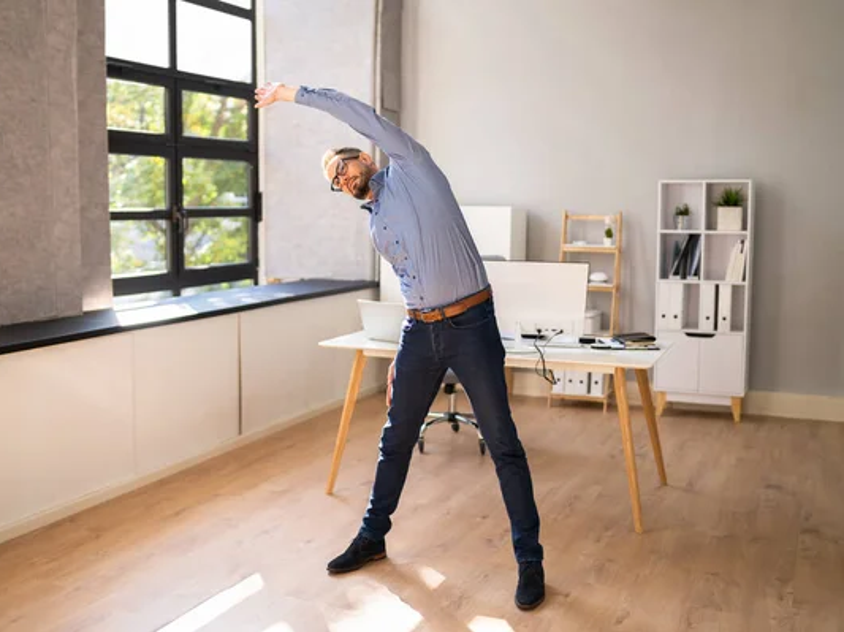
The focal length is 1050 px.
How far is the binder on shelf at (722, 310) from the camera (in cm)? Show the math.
Edge pixels: (725, 283), (722, 332)
Real size ~ 32.6 cm
Size in the image = sqrt((725 - 722)**2 + (332 - 283)**2) = 49 px
Depth = focal length * real size / size in the image = 1050 * 32.6 / 49 = 698.6 cm
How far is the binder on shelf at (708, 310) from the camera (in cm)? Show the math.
Edge pixels: (708, 282), (706, 332)
Real size ~ 33.1 cm
Size in the image = sqrt((708 - 706)**2 + (332 - 282)**2) = 50 px
Depth = focal length * real size / size in the image = 1050 * 33.1 / 50 = 695.1 cm
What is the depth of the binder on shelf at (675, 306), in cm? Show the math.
Edge pixels: (675, 282), (674, 329)
Real size ~ 32.0 cm
Size in the image = sqrt((675 - 674)**2 + (329 - 282)**2) = 47 px
Depth = focal length * real size / size in the image = 1050 * 32.0 / 47 = 714.9 cm
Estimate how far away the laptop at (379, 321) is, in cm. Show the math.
Edge pixels: (359, 315), (406, 315)
Real size ~ 22.6 cm
Size in the image = 406 - 359 = 47 px
Depth = focal length * real size / size in the image = 1050 * 22.6 / 47 = 504.9 cm
